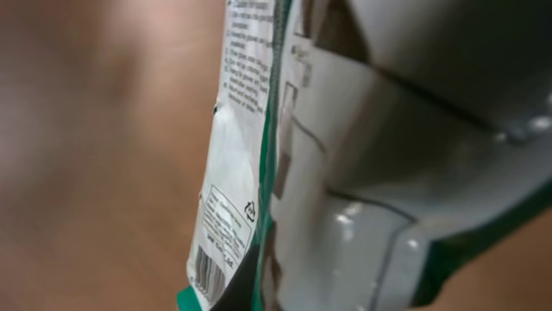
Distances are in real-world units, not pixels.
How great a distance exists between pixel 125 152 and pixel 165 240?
76mm

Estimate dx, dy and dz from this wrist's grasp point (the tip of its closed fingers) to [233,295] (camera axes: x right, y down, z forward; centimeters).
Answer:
(-0.9, -0.4, -3.4)

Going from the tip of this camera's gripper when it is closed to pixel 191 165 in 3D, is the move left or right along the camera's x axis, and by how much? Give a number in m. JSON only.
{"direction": "left", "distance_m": 0.065}

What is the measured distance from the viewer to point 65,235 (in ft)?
0.690

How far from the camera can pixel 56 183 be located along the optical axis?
209mm

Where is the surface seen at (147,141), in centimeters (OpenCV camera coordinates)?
(-9.8, -1.1, 21.9)

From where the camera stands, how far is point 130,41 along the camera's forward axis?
217 mm

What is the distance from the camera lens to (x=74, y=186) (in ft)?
0.693

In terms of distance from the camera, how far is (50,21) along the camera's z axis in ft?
0.685

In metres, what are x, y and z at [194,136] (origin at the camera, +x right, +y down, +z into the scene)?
(-0.063, -0.015, 0.224)

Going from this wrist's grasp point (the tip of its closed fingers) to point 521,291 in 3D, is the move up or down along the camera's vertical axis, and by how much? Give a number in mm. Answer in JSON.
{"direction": "down", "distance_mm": 97}

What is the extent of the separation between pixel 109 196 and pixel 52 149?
5.4 cm

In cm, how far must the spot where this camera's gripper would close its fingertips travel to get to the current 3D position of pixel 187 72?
17.7

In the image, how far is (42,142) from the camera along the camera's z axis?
20.8 centimetres

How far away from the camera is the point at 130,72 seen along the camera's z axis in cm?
21.7

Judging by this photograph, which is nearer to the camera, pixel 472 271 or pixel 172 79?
pixel 172 79

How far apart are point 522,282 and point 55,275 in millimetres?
411

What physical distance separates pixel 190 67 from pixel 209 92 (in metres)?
0.024

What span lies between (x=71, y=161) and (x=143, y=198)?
0.198ft

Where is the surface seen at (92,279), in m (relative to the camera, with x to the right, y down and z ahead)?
(-0.139, 0.096, 0.213)

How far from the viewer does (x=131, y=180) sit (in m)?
0.217

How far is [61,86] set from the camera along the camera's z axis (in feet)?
0.688

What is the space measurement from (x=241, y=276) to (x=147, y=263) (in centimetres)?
18.4

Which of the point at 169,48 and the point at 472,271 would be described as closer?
the point at 169,48

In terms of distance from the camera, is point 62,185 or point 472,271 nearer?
point 62,185
